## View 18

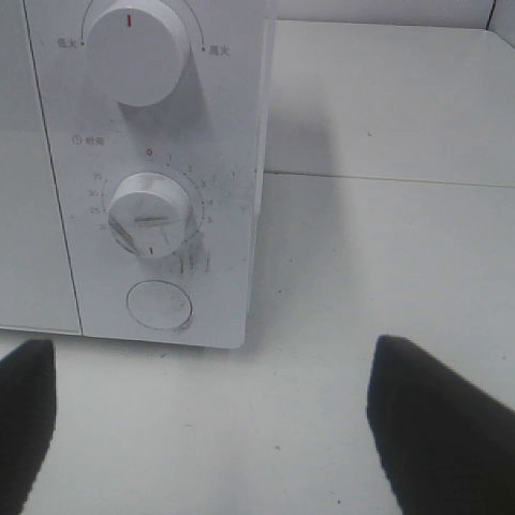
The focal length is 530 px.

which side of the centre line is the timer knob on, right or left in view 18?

left

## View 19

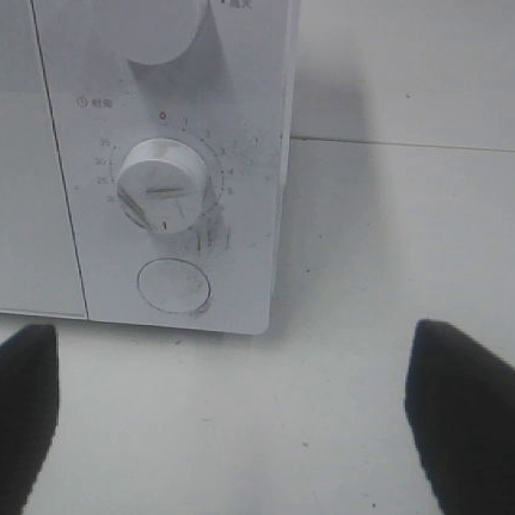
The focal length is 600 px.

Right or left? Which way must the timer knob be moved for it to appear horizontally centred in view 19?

right

